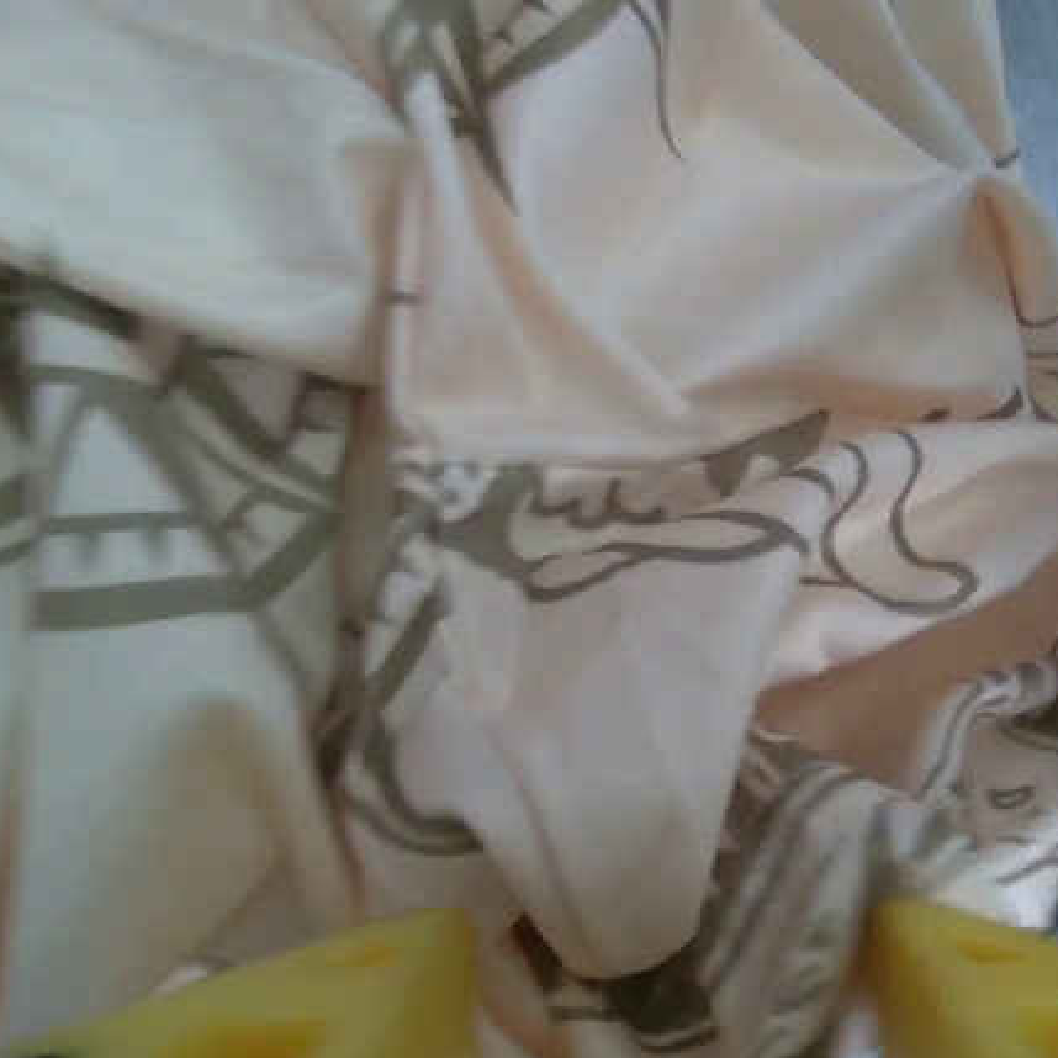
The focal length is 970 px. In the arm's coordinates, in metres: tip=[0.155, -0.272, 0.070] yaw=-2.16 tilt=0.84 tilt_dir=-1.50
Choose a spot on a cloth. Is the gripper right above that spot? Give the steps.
Cloth: pixel (593, 738)
Going straight down, the gripper lands at: (666, 957)
Gap right in the picture ≈ -0.008 m
Gap up in the picture ≈ 0.021 m
Picture right, in the arm's axes = (cos(yaw), sin(yaw)) = (cos(-2.16), sin(-2.16)) = (-0.556, -0.831)
Picture up, in the arm's axes = (-sin(yaw), cos(yaw)) = (0.831, -0.556)
Move = gap right * picture right + gap up * picture up = -0.008 * (-0.556, -0.831) + 0.021 * (0.831, -0.556) = (0.022, -0.005) m
Goal = tip + move = (0.155, -0.272) + (0.022, -0.005) = (0.177, -0.277) m
Length of the move = sqrt(0.022^2 + (-0.005)^2) = 0.023 m
Lined up (within 0.02 m)? 0.023 >= 0.02, so no
